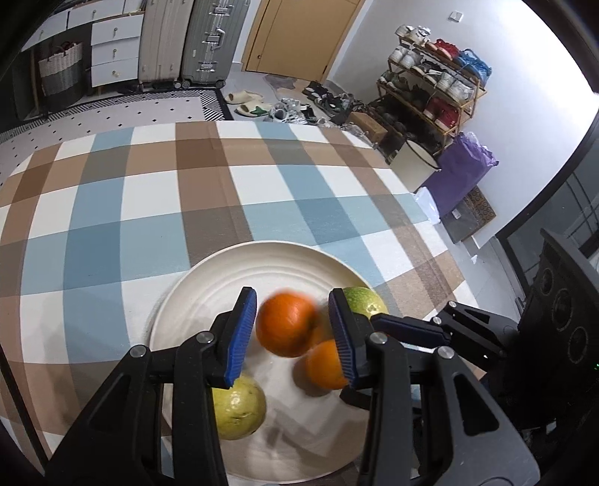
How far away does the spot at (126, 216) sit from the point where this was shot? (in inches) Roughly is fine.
~8 inches
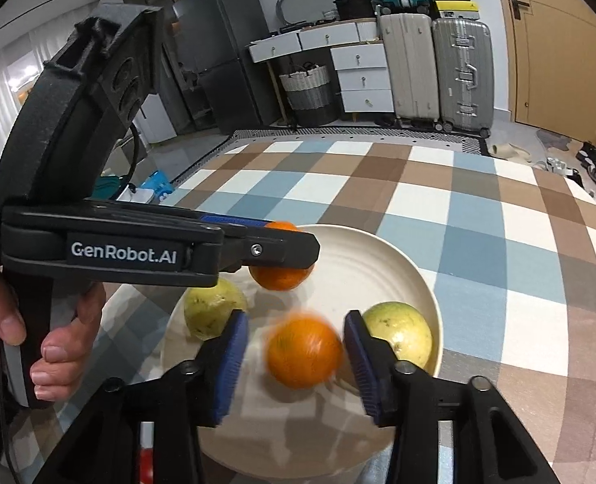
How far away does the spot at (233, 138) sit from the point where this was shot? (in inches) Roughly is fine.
~85 inches
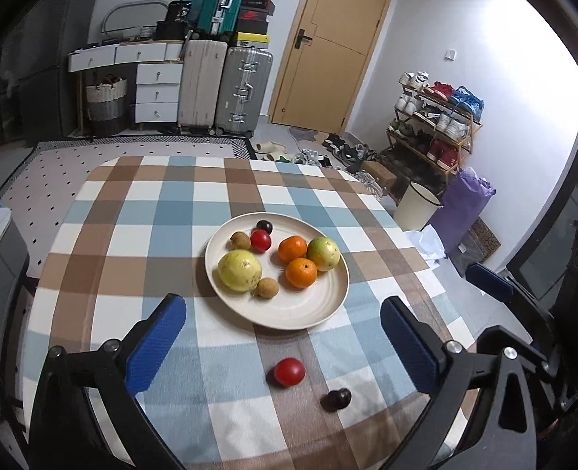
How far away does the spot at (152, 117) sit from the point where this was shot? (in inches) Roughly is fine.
~58 inches
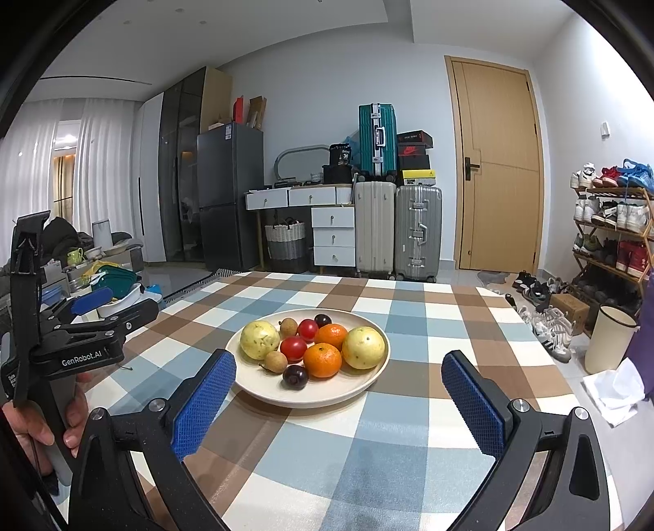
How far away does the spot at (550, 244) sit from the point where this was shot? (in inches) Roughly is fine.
~81 inches
